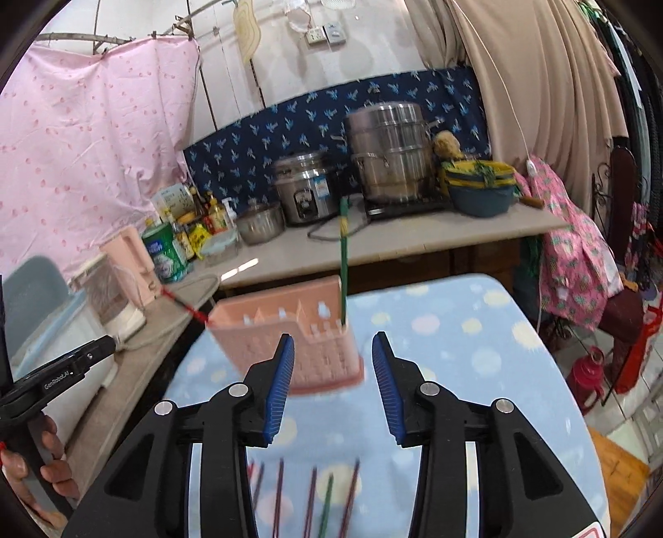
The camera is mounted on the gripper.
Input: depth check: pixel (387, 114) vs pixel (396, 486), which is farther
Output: The farther one is pixel (387, 114).
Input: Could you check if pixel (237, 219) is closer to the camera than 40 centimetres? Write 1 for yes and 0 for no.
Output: 0
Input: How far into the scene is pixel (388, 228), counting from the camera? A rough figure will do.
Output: Roughly 74 centimetres from the viewpoint.
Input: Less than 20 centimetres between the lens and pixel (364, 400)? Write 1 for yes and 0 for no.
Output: 0
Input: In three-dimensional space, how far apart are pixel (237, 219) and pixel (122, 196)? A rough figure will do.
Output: That's roughly 49 centimetres.
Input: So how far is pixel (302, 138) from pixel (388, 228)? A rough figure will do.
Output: Just about 61 centimetres.
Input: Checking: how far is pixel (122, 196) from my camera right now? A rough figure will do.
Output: It's 68 centimetres away.
